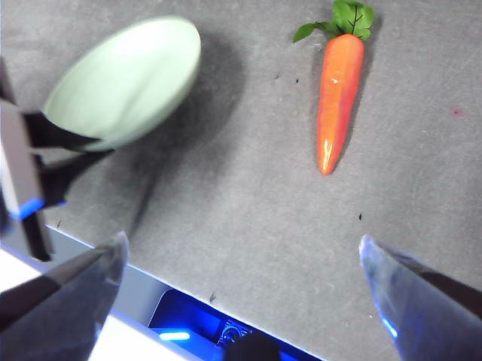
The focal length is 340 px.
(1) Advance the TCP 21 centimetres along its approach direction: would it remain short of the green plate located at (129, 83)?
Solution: yep
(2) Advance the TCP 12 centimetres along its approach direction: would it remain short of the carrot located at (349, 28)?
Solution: yep
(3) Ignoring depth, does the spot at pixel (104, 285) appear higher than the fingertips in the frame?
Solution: nope
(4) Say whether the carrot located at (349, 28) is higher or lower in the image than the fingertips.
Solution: higher
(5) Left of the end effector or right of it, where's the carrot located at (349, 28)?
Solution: right
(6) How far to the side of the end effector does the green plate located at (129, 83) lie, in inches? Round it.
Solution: left: 5 inches
